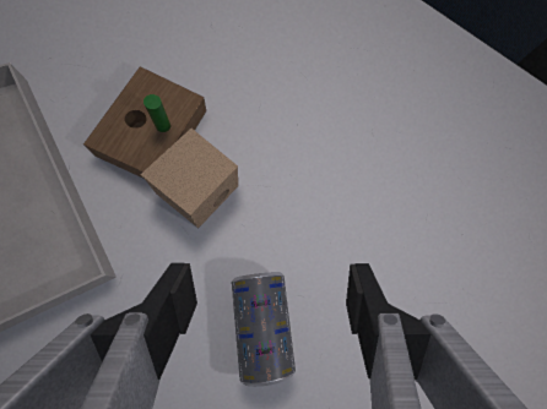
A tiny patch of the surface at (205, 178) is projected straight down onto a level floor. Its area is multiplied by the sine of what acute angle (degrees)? 90
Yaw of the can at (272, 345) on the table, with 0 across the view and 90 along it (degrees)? 84
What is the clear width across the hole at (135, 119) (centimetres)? 2.7
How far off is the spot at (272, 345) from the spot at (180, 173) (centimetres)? 22.6
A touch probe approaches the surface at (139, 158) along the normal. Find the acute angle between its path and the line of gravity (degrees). 0
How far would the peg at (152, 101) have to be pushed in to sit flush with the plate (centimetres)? 5.3
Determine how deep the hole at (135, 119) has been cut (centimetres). 2.9
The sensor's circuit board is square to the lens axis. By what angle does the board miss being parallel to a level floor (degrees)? 18
